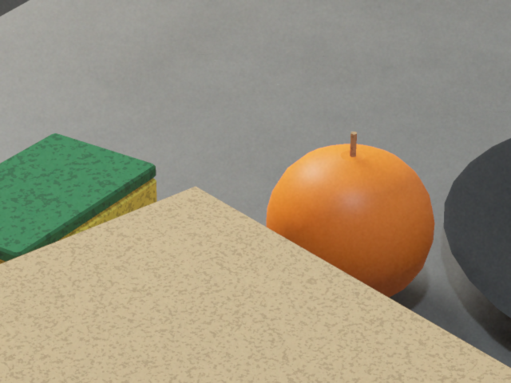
Input: What distance separates the point at x=93, y=213 from the camera, in centimetres?
Output: 54.4cm
Input: Does the gap between the lens and the point at x=274, y=32 exceed 40cm?
Output: Yes
Input: How far into the scene is the point at x=85, y=250, counting from the camera, in centimetres?
Output: 49.8cm
